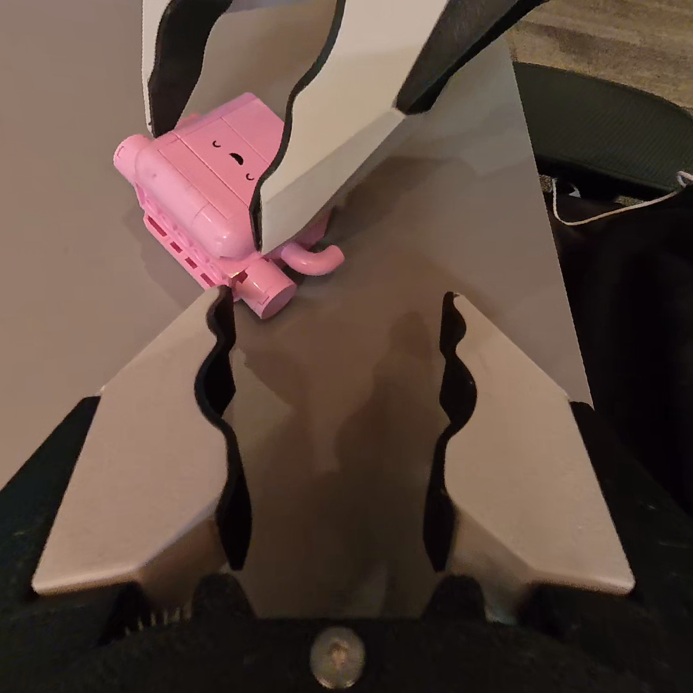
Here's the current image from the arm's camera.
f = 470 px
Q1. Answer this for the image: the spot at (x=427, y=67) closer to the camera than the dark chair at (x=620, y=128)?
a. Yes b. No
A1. a

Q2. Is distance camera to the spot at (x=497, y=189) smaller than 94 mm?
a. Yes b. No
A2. b

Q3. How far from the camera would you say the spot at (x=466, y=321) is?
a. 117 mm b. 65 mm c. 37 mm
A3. a

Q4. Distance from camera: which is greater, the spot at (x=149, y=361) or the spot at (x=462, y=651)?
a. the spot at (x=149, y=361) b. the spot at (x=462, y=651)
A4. a

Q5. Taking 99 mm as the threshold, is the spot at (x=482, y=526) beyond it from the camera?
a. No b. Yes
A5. a

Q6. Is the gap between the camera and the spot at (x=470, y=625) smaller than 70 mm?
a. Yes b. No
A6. a

